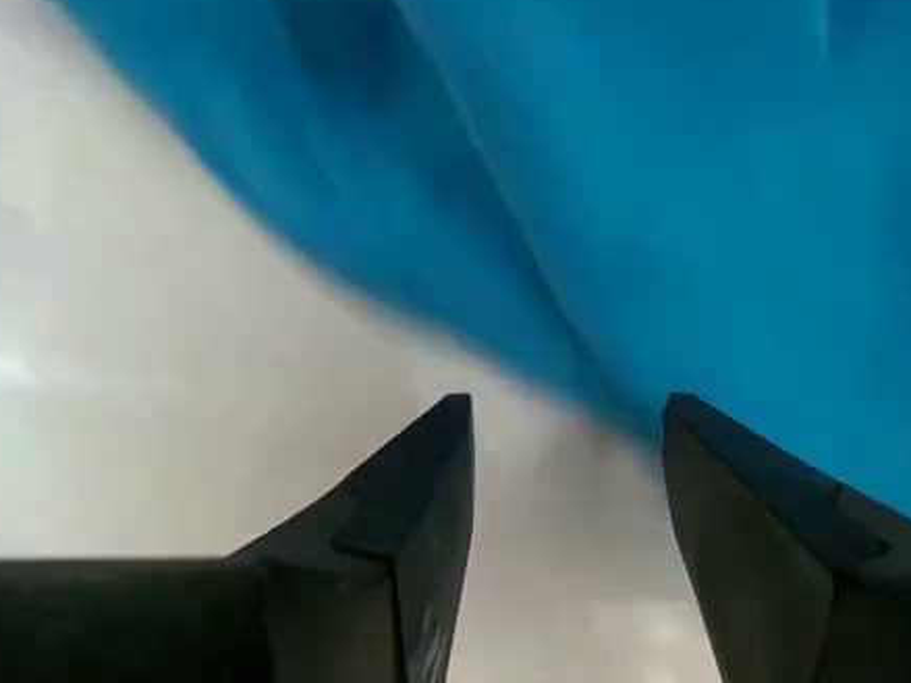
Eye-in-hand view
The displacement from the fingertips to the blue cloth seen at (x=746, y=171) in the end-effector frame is 42 mm to the right, 33 mm up and 51 mm forward.
